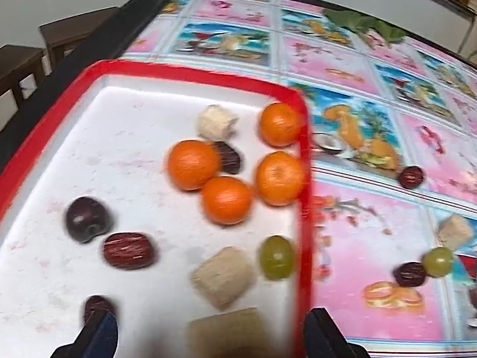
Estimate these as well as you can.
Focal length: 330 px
Toward the tray seen at (16, 286): must the green grape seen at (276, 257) shift left or right in the frame?
Answer:
left
Given that the tray seen at (16, 286) won't move, must the dark wrinkled date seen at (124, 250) go left or right to reach it?
Answer:
left
